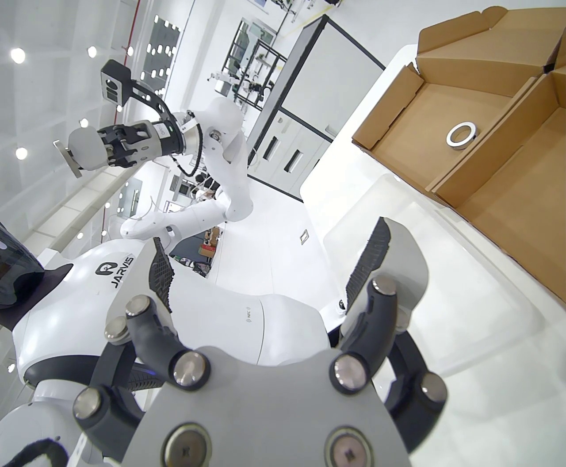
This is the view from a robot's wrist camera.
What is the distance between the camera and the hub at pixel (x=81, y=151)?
roughly 28.7 cm
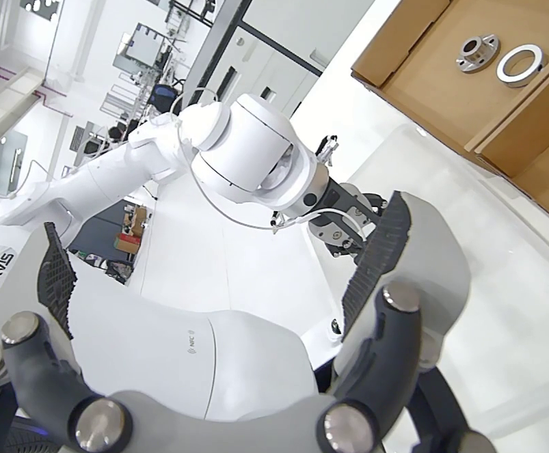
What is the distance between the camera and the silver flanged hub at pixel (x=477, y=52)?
roughly 45.0 cm
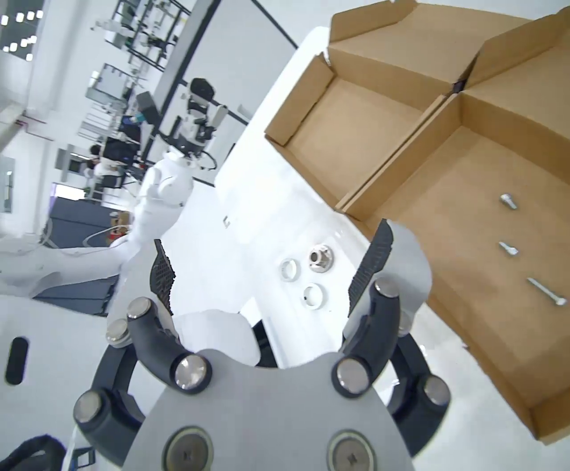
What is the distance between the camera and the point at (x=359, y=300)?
roughly 8.3 cm
